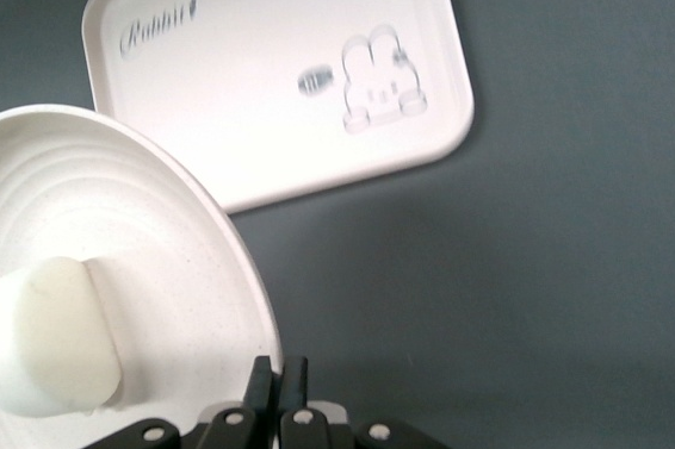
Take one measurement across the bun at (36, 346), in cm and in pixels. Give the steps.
Physical span ≈ 5.3 cm
Opposite edges: (12, 273), (59, 414)
Span in pixels = √((59 - 12)² + (414 - 273)²) = 149 px
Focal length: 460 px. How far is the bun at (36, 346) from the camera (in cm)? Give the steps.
Distance = focal length × physical span / span in pixels = 460 × 5.3 / 149 = 16.4 cm
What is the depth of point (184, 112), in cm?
37.8
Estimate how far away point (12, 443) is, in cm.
21.0
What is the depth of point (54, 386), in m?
0.159
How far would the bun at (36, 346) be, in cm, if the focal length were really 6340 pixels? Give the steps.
Distance = focal length × physical span / span in pixels = 6340 × 5.3 / 149 = 225.5 cm
